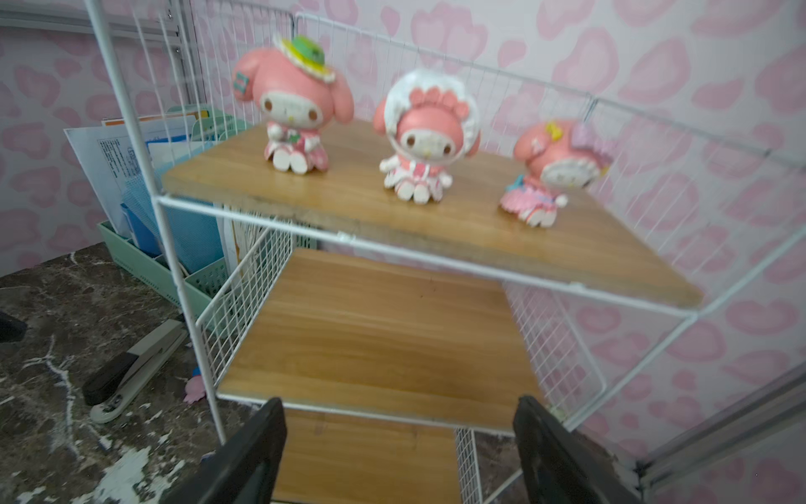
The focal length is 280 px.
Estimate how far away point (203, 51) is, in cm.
64.0
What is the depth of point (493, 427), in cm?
24.5
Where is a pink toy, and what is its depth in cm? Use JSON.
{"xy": [566, 156], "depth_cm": 14.9}
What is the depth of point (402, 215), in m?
0.152
